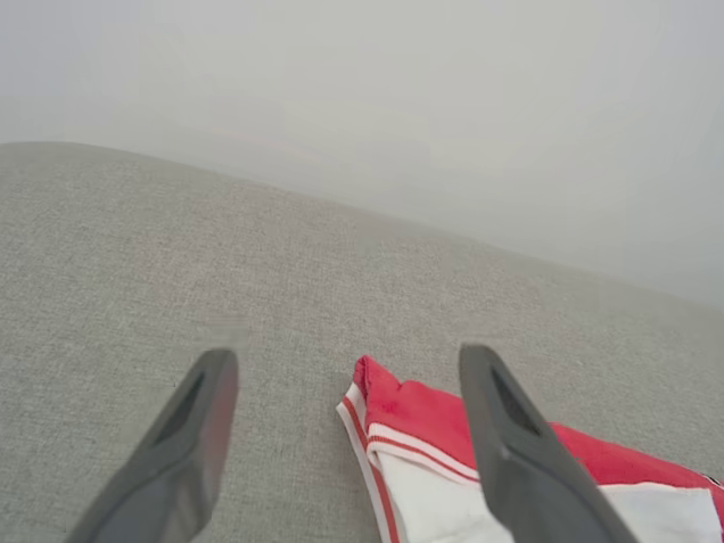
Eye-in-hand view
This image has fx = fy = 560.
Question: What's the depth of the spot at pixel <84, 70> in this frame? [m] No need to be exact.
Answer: 0.62 m

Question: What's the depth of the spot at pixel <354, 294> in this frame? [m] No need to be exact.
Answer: 0.36 m

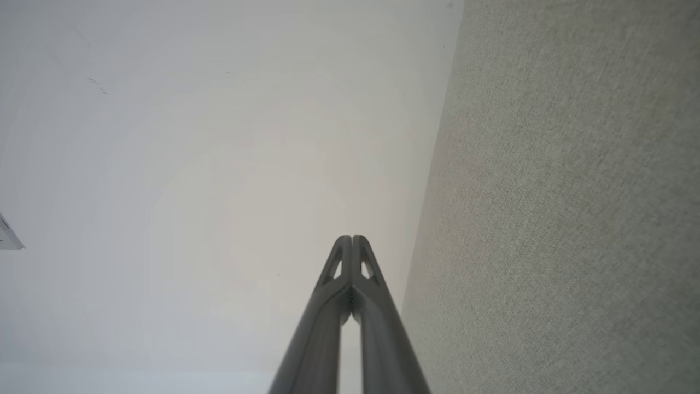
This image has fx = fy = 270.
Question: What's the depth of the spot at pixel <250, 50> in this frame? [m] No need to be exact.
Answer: 0.48 m

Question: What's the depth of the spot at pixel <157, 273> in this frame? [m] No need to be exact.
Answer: 0.65 m

